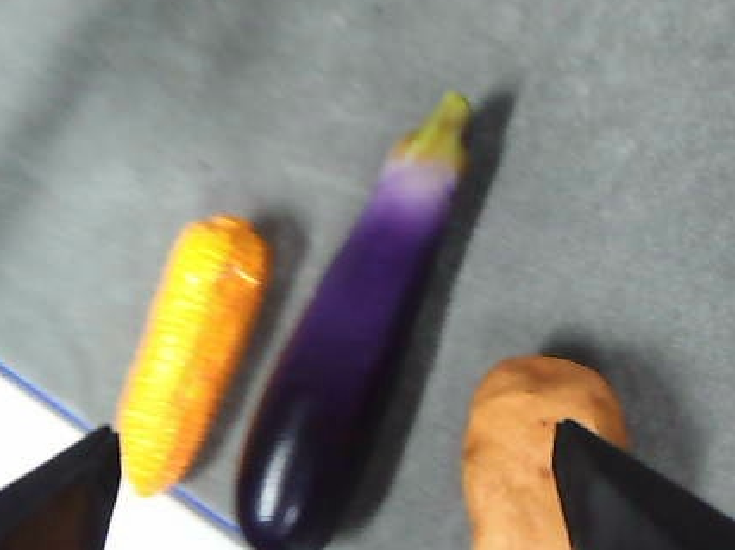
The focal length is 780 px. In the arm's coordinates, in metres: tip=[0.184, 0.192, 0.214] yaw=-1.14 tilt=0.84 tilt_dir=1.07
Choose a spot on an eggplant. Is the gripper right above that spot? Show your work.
Eggplant: pixel (309, 443)
Spot straight below the gripper: (633, 470)
Offset right in the picture ≈ -0.109 m
Offset up in the picture ≈ 0.008 m
Picture right, in the arm's axes = (cos(yaw), sin(yaw)) = (cos(-1.14), sin(-1.14)) = (0.418, -0.909)
Picture up, in the arm's axes = (-sin(yaw), cos(yaw)) = (0.909, 0.418)
Move = offset right × picture right + offset up × picture up = -0.109 × (0.418, -0.909) + 0.008 × (0.909, 0.418) = (-0.038, 0.102) m
Target = tip + move = (0.184, 0.192) + (-0.038, 0.102) = (0.146, 0.294) m
Length of the move = √((-0.038)² + 0.102²) = 0.109 m
Lined up (within 0.02 m)? 0.109 ≥ 0.02, so no
